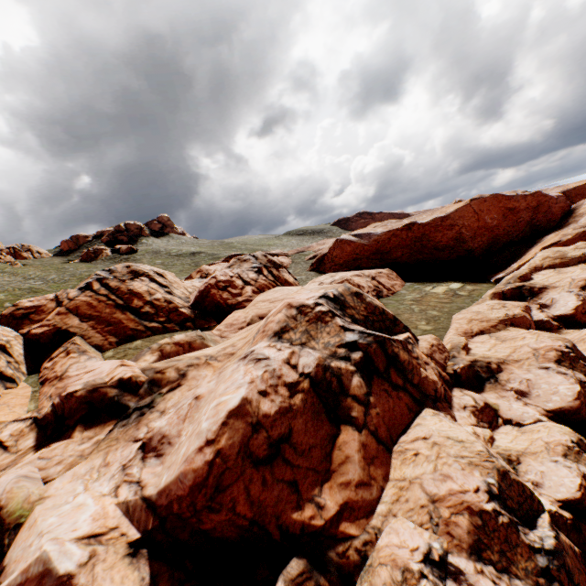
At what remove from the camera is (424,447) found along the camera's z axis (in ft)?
32.7

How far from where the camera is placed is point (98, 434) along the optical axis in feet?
48.6

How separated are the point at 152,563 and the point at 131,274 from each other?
30.6m

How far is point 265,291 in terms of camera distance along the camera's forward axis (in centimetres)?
3503

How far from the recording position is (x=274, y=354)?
1270 centimetres

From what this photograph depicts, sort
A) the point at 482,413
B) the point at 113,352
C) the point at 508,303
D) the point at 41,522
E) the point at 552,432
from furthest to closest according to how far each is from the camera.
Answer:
the point at 113,352, the point at 508,303, the point at 482,413, the point at 552,432, the point at 41,522

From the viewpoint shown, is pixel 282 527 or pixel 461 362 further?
pixel 461 362

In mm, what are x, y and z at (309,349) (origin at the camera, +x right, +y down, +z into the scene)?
(758, 2521, 13117)

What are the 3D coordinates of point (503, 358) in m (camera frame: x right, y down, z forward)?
(11.99, 3.74, 16.72)

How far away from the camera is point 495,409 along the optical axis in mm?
14195

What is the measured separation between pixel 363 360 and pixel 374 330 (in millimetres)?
4248

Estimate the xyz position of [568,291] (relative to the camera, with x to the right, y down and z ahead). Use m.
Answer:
(21.47, -0.11, 22.86)

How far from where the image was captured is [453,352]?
57.6 ft

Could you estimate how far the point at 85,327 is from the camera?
87.7 ft

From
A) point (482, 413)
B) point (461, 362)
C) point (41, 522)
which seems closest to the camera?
point (41, 522)

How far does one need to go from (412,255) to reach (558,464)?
3841 cm

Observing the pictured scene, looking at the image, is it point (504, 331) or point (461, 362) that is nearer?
point (461, 362)

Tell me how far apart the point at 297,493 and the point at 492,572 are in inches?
201

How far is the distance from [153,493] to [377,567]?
727cm

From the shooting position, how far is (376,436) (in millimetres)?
10641

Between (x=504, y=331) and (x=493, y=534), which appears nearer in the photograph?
(x=493, y=534)

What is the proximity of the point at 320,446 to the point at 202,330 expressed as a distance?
21.8 meters

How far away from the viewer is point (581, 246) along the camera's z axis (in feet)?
89.9
